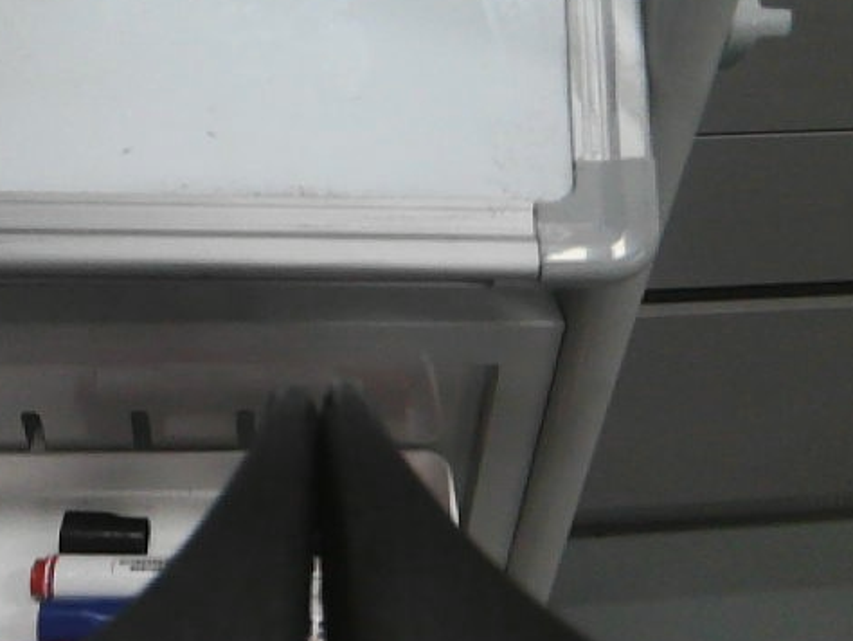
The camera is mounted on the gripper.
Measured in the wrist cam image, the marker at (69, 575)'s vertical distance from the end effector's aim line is 16 centimetres down.
